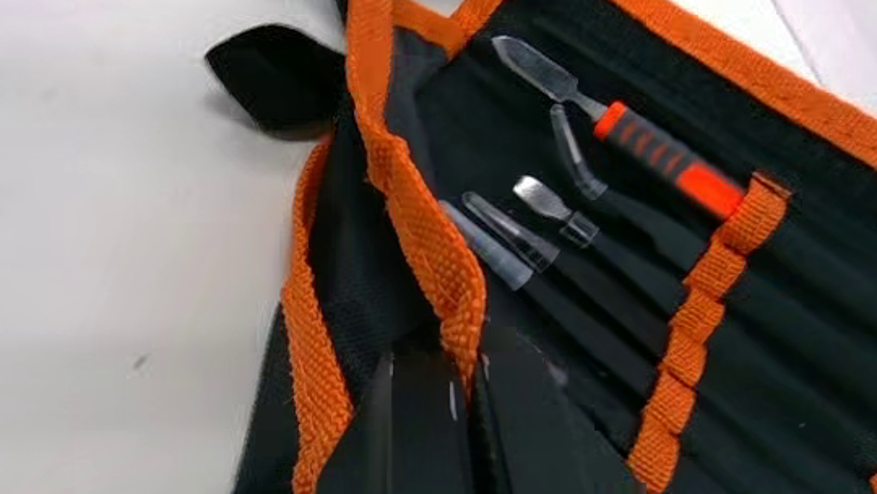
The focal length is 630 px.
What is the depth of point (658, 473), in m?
0.124
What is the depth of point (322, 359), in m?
0.102
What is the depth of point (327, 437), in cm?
9.3
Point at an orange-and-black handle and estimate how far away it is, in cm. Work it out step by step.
Location: (619, 129)
Edge pixels: (603, 115), (737, 204)
Size in the image = sqrt((737 - 603)^2 + (204 - 115)^2) = 161 px
Actual size ≈ 3.9 cm
Depth = focal length * actual size / size in the image = 630 * 3.9 / 161 = 15.3 cm
